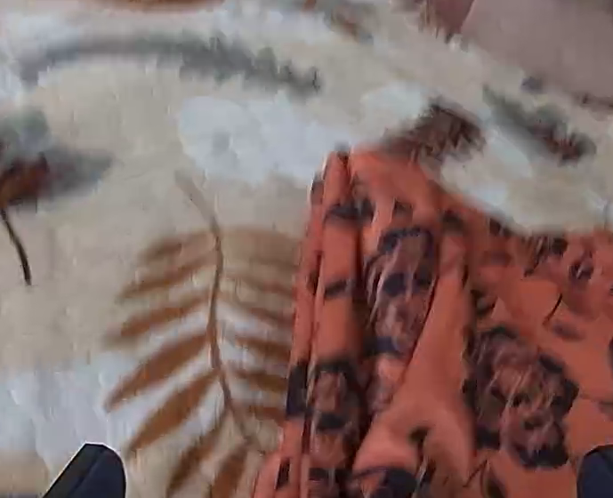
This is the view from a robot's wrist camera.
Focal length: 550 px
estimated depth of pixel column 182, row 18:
0.400 m
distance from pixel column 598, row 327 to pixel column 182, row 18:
0.368 m
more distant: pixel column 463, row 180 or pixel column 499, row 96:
pixel column 499, row 96
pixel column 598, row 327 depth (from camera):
0.259 m
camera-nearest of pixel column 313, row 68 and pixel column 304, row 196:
pixel column 304, row 196
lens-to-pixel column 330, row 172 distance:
0.267 m
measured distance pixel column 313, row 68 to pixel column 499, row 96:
0.233 m
